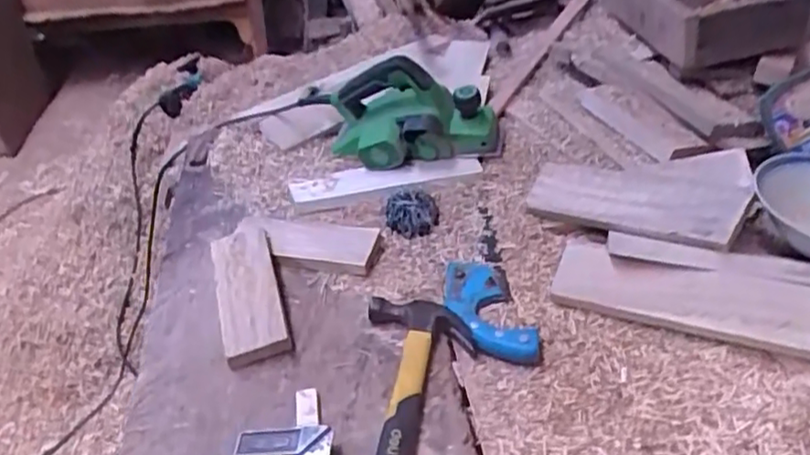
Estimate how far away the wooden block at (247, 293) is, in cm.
77.5
